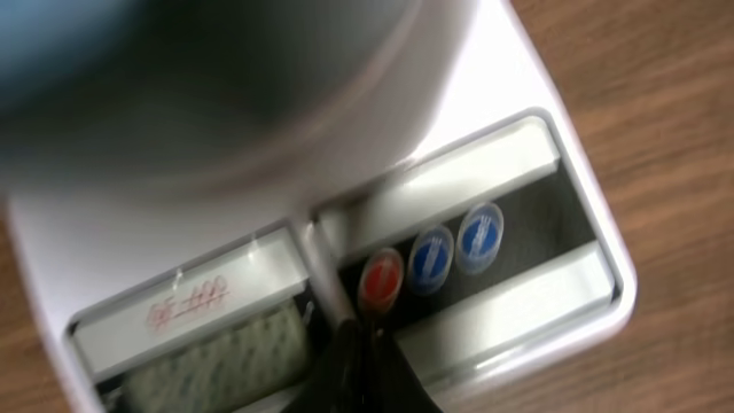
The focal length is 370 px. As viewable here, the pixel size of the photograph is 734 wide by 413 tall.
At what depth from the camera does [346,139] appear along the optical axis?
0.099m

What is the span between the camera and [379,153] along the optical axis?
9.9 cm

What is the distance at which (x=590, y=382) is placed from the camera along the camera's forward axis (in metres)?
0.110

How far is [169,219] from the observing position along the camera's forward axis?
0.327ft

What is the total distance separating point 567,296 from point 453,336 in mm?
32

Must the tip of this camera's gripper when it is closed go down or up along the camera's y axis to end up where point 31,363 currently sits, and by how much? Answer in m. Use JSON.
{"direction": "down", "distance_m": 0.018}

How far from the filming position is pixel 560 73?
12.0 cm

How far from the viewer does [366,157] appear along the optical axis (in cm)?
9.9

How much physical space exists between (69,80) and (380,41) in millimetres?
89

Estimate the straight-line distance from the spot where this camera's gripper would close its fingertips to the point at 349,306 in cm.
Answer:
0.9

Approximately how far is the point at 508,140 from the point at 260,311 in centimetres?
8.0

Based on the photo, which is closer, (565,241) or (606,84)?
(565,241)

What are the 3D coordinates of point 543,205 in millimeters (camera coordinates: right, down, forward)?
(46, 0, 98)

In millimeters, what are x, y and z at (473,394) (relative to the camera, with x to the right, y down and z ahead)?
(31, 56, 111)

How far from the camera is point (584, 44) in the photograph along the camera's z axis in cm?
12.0

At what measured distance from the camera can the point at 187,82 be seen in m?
0.103

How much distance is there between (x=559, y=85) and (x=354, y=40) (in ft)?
0.224

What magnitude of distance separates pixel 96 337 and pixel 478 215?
108 millimetres

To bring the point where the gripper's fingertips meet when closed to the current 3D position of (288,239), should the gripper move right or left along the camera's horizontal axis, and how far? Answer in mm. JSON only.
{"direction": "left", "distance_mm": 20}

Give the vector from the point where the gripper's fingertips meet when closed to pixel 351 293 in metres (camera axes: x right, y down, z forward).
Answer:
(-0.003, -0.011, 0.003)

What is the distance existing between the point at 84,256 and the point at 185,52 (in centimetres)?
6.3

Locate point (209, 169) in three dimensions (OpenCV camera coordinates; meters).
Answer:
(-0.042, -0.010, 0.098)

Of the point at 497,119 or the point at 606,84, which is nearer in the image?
the point at 497,119

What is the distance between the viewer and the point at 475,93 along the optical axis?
0.323 feet
